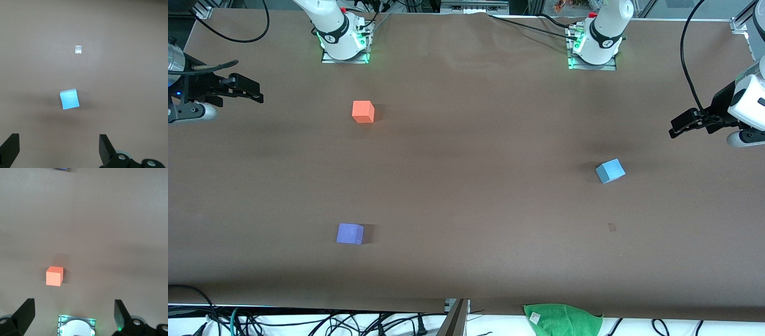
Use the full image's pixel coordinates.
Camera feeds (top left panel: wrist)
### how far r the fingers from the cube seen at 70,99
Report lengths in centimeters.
33.3

